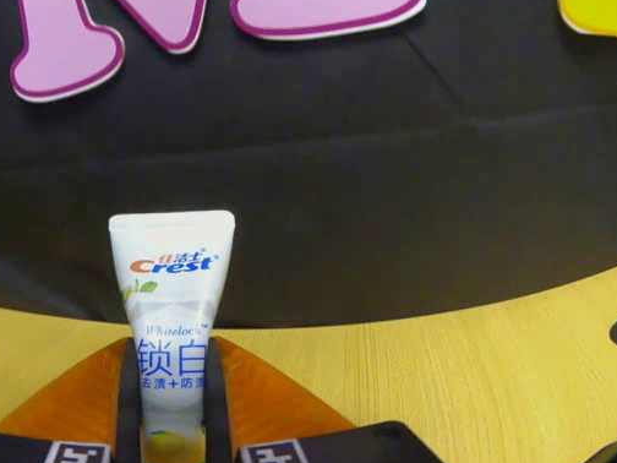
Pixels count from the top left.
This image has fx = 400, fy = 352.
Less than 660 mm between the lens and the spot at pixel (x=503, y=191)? Yep.
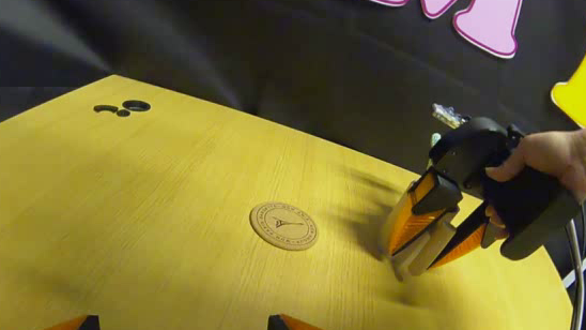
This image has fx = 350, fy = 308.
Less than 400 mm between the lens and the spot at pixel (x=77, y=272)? Yep.
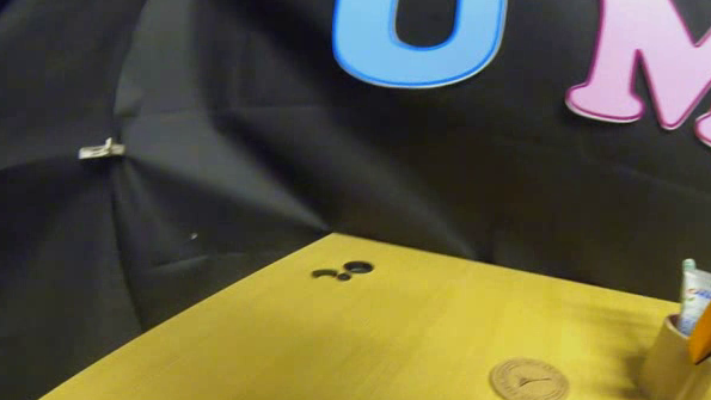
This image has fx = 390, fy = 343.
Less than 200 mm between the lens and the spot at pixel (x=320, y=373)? Nope.
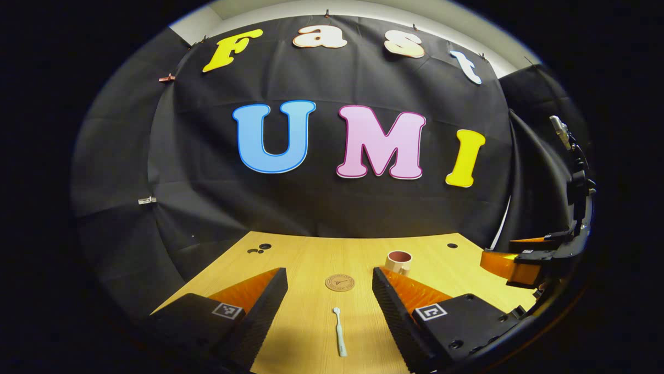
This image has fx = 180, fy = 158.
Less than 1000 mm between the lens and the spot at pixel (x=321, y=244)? Yep.
